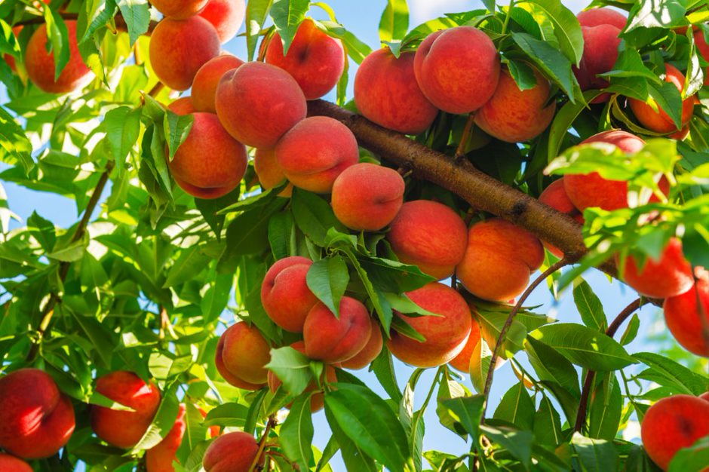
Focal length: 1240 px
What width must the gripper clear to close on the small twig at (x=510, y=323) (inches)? Roughly 0.2 inches.
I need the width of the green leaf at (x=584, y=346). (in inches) I'd say 1.2 inches.
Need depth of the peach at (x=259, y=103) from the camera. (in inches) Depth: 41.4 inches.
